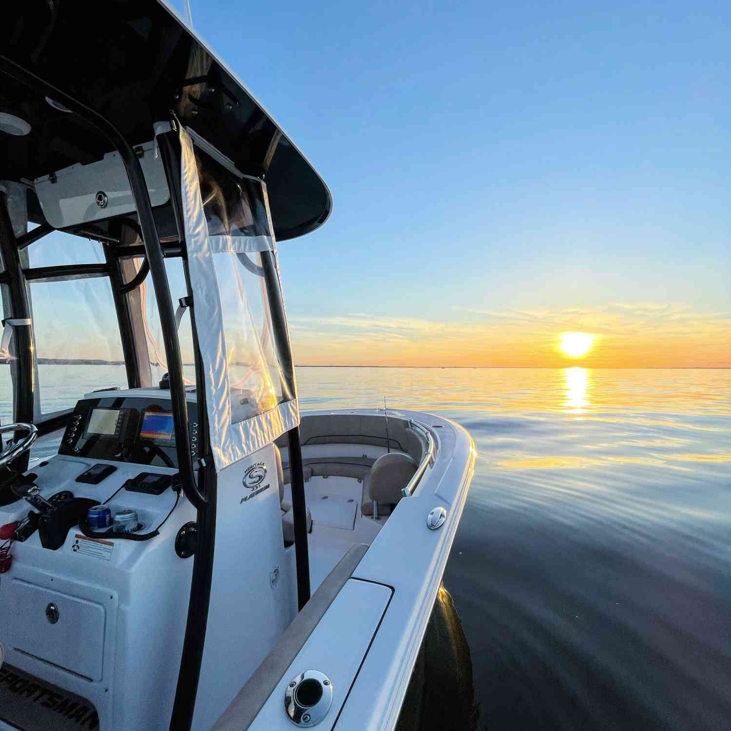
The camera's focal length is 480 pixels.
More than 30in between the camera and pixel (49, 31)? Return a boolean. true
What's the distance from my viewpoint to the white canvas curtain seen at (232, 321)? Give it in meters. ~1.719m
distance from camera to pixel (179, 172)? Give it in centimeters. ~152.0cm
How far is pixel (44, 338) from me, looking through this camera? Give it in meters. ~2.420m
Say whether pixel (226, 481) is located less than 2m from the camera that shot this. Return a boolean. true
